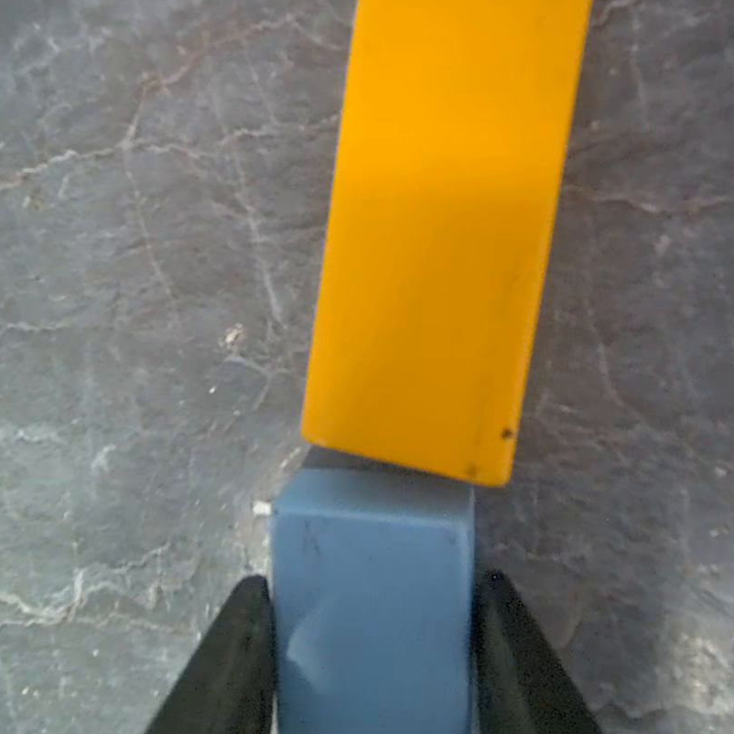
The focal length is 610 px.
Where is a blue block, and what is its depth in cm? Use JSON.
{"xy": [371, 534], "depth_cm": 8.5}
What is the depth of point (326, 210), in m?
0.098
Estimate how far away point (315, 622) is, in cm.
8.7
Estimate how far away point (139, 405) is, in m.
0.108
